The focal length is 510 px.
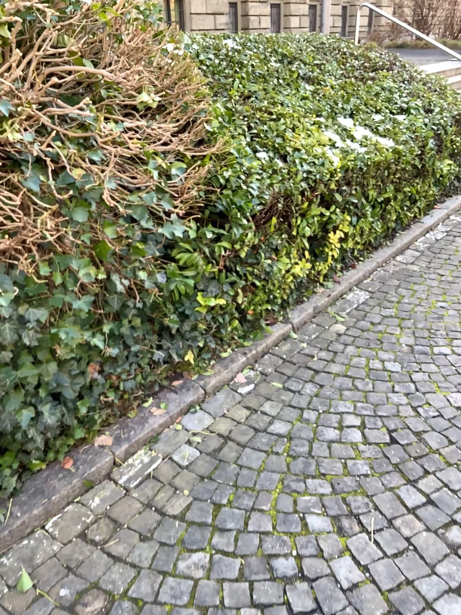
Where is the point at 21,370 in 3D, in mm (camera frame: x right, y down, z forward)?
(-717, 238, 1768)

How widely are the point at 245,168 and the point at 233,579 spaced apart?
1852 millimetres

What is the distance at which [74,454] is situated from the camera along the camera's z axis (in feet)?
6.77

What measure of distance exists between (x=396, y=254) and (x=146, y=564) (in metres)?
3.01

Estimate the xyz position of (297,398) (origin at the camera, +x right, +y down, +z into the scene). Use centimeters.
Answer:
(33, 47, 246)

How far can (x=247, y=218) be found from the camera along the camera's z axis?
8.83ft

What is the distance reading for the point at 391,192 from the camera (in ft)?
13.1

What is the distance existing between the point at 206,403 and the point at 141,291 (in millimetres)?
644

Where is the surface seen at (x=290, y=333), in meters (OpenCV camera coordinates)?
(0.35, 0.19, 2.95)

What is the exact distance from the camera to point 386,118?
4.31 metres

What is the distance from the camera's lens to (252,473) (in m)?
2.04

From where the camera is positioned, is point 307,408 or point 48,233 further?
point 307,408

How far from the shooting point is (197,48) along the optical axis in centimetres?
379

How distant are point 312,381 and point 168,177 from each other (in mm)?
1221

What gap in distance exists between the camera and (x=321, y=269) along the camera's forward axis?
341 centimetres

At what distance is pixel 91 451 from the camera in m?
2.09

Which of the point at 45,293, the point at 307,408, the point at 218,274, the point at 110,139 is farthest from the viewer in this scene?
the point at 218,274

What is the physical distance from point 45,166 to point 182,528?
1.41 meters

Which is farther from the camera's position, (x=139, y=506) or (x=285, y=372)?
(x=285, y=372)

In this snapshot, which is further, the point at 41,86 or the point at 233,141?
the point at 233,141

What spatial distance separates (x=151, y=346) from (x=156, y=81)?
1169mm

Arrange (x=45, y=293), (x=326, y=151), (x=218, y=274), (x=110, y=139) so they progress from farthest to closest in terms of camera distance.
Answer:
1. (x=326, y=151)
2. (x=218, y=274)
3. (x=110, y=139)
4. (x=45, y=293)

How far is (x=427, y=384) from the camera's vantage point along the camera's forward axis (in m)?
2.50
